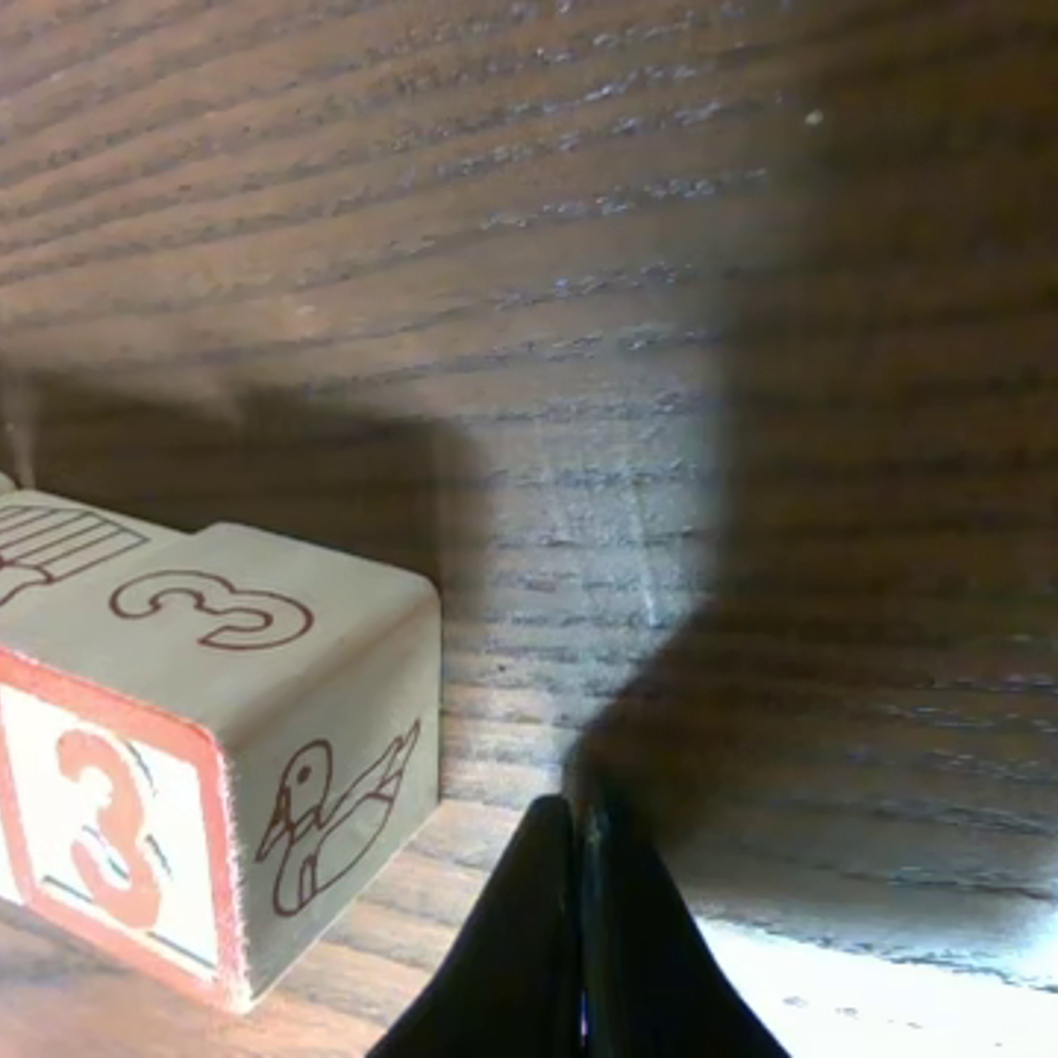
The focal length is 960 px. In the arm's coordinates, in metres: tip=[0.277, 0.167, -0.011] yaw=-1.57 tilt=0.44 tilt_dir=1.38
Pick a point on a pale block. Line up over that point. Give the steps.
Pale block: at (213, 709)
Going straight down, the gripper lands at: (579, 853)
Gap right in the image ≈ -0.018 m
Gap up in the image ≈ 0.027 m
Image right, in the arm's axes = (cos(yaw), sin(yaw)) = (cos(-1.57), sin(-1.57)) = (0.001, -1.000)
Image up, in the arm's axes = (-sin(yaw), cos(yaw)) = (1.000, 0.001)
Move = gap right × image right + gap up × image up = -0.018 × (0.001, -1.000) + 0.027 × (1.000, 0.001) = (0.027, 0.018) m
Target = tip + move = (0.277, 0.167) + (0.027, 0.018) = (0.304, 0.185) m
Length of the move = √(0.027² + 0.018²) = 0.032 m
Already lined up (within 0.02 m)? 0.032 ≥ 0.02, so no
